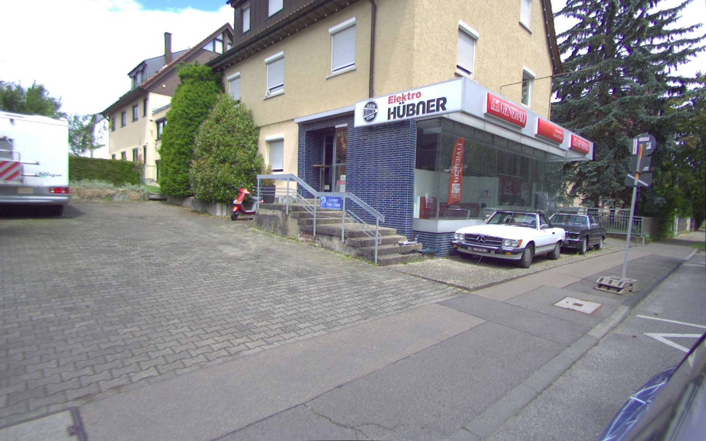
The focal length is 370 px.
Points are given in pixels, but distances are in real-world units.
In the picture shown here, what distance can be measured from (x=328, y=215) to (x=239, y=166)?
235 inches

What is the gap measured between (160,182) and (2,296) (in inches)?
507

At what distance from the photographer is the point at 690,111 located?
17.6 metres

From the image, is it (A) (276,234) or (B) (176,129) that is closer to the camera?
(A) (276,234)

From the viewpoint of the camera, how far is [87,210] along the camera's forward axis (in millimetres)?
12157

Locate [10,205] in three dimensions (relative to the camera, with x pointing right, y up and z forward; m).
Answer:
(-9.09, 0.28, 9.81)

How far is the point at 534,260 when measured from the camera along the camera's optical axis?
954 cm

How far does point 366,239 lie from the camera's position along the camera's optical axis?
8.38m

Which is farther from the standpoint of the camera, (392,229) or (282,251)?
(392,229)

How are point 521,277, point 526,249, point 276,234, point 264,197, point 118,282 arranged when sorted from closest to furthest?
1. point 118,282
2. point 521,277
3. point 526,249
4. point 276,234
5. point 264,197

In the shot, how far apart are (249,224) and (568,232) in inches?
407

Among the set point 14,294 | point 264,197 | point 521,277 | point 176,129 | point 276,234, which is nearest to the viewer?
point 14,294

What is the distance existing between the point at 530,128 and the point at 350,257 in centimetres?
657

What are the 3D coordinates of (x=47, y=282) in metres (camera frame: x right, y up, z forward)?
(-4.12, -0.87, 4.99)

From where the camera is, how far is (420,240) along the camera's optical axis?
379 inches

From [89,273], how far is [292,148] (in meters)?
8.56

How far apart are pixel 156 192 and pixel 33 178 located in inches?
351

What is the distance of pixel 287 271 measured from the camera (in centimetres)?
660

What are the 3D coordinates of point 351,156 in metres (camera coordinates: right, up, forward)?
(0.10, 1.73, 11.04)

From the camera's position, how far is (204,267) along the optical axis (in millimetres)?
6436

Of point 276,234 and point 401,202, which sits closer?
point 401,202

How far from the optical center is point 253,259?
7328 millimetres

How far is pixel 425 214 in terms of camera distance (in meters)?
9.92
